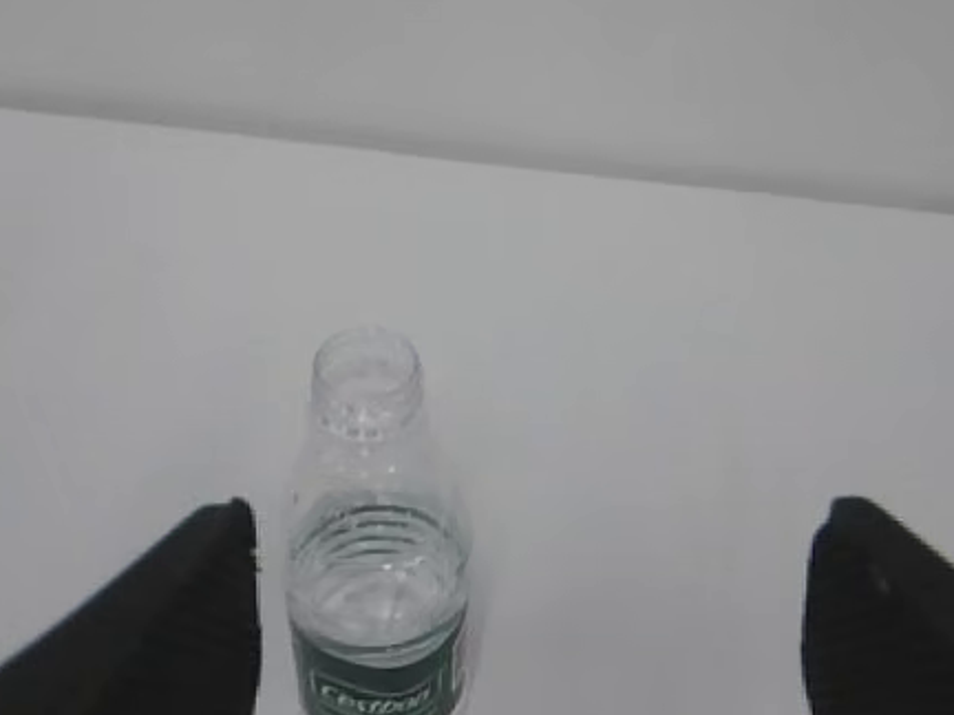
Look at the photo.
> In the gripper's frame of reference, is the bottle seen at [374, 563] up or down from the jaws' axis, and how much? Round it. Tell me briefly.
12 cm down in the tool frame.
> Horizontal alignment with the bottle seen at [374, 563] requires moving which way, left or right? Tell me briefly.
Hmm, left.
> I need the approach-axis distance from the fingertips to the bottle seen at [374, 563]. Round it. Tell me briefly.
Something like 16 cm.
